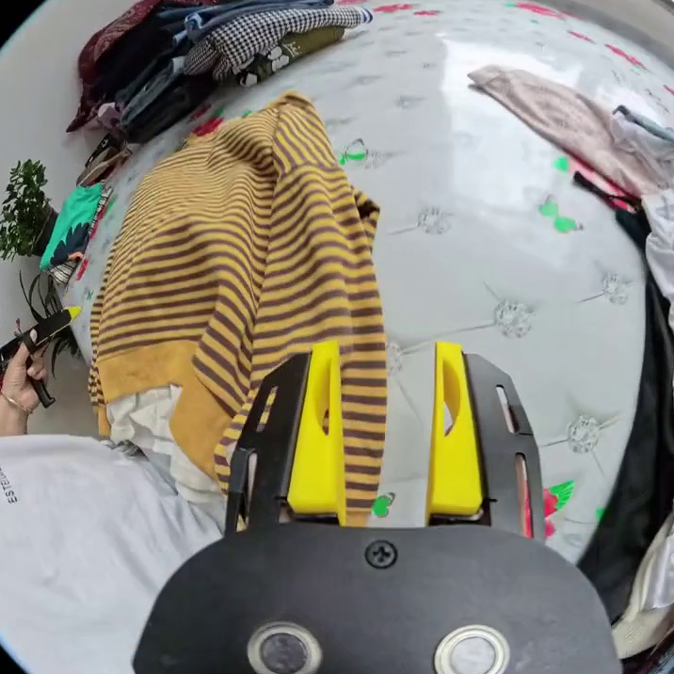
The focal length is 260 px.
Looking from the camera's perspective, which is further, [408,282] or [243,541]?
[408,282]

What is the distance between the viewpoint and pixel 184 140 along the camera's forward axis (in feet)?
1.666

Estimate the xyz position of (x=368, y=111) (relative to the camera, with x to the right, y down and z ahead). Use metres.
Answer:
(0.036, -0.332, 0.307)

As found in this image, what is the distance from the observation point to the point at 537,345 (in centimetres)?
18.4

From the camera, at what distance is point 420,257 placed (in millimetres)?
234

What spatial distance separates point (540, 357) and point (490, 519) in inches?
7.62

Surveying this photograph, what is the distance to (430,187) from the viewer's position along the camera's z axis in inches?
9.68

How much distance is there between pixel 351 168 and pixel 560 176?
250mm

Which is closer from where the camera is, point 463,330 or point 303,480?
point 303,480

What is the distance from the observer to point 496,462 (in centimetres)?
5.8

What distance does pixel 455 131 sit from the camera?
25.4 cm

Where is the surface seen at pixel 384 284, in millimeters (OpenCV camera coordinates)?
(44, -49, 240)

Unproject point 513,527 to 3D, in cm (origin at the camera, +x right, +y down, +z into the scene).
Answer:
(4.0, 4.5, 4.3)

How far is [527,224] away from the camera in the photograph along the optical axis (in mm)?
205

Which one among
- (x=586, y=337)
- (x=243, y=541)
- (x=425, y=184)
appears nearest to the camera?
(x=243, y=541)

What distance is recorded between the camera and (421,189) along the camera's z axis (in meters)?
0.249

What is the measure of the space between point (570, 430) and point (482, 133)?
1.148 ft

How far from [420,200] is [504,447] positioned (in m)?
0.257

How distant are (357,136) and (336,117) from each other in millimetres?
73

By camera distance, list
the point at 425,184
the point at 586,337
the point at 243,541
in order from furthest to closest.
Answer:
1. the point at 425,184
2. the point at 586,337
3. the point at 243,541

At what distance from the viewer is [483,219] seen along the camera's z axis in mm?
221

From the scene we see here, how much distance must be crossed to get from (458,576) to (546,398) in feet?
0.676

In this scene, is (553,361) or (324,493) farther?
(553,361)
